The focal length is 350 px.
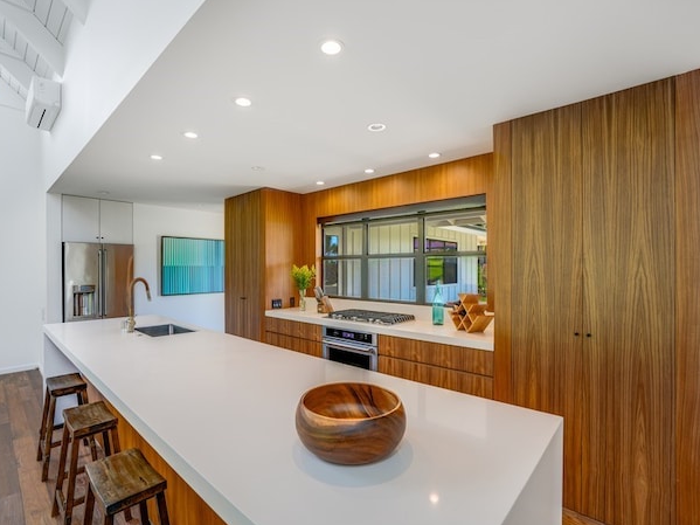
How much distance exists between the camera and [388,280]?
3.80 metres

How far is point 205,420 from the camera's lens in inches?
46.8

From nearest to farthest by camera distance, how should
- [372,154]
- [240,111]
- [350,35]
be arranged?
1. [350,35]
2. [240,111]
3. [372,154]

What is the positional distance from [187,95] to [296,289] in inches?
109

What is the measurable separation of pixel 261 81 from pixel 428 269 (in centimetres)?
230

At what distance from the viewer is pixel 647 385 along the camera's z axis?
177cm

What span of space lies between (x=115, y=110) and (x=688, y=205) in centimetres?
301

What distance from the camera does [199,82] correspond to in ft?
5.64

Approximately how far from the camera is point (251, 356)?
2.05 metres

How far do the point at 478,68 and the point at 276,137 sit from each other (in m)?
1.38

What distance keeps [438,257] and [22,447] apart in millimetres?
3768

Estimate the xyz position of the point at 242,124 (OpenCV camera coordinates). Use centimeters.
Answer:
(-68, -87, 225)

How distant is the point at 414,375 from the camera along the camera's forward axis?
2.70 meters

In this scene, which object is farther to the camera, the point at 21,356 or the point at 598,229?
the point at 21,356

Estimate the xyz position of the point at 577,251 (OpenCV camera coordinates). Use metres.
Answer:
(1.27, -0.06, 2.00)

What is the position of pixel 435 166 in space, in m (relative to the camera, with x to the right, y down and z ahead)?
(0.76, -0.86, 3.20)

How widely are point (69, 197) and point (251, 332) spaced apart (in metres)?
2.83

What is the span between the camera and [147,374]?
1.69m

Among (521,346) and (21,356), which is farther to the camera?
(21,356)

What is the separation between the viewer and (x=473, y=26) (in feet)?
4.44

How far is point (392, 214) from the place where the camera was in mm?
3705

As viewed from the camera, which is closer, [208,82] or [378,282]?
[208,82]

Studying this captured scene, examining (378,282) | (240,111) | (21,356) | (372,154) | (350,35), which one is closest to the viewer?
(350,35)
